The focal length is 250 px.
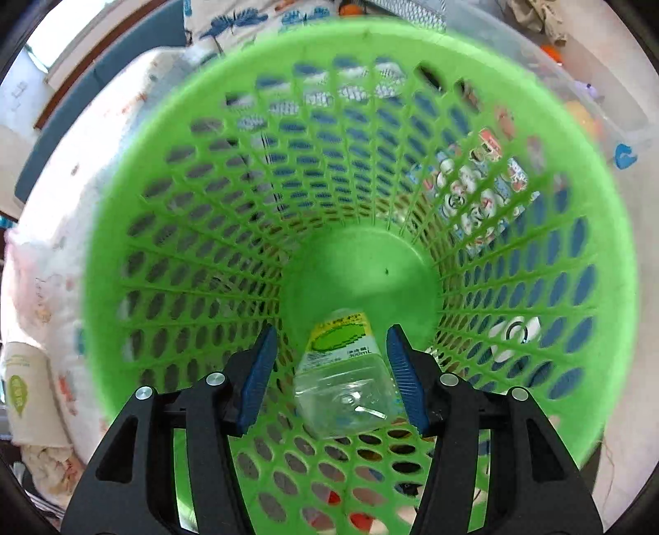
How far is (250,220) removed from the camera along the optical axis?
8.06 inches

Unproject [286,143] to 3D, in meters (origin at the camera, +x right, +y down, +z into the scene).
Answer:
(-0.034, -0.093, 0.175)

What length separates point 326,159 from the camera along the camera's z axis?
0.207m

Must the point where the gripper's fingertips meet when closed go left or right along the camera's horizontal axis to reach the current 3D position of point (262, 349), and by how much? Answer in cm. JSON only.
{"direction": "left", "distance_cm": 2.9}

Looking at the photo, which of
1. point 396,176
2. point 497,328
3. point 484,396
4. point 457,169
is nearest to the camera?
point 484,396

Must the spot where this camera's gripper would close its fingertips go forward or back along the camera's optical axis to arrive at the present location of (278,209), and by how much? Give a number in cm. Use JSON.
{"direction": "forward", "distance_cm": 10.0}

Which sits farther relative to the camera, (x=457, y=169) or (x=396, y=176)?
(x=396, y=176)

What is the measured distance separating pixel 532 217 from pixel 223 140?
20.0 centimetres

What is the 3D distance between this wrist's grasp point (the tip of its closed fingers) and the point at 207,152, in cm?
13.4

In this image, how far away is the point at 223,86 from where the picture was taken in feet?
0.358

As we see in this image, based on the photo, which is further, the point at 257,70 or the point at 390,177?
the point at 390,177

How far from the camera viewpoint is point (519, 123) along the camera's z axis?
3.72 inches

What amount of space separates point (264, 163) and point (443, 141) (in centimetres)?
13.6

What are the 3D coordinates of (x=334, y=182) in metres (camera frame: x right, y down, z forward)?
(0.003, -0.080, 0.236)

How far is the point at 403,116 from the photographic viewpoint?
0.505ft

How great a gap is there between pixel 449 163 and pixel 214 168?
170 millimetres

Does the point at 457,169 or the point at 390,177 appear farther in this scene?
the point at 390,177

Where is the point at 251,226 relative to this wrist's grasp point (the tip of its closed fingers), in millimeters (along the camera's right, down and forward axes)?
(-70, -70, 79)

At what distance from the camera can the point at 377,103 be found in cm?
15.0

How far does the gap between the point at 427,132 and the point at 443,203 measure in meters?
0.070

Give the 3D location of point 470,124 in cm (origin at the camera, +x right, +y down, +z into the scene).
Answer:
(8.9, -9.1, 12.6)

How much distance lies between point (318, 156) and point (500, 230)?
0.510 ft

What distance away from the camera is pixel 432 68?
0.107m

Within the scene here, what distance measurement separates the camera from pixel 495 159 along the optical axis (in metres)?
0.129

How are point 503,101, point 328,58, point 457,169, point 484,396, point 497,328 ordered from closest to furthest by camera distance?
point 484,396
point 503,101
point 328,58
point 497,328
point 457,169

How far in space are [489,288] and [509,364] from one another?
0.223 ft

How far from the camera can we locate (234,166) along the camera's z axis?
16.1 cm
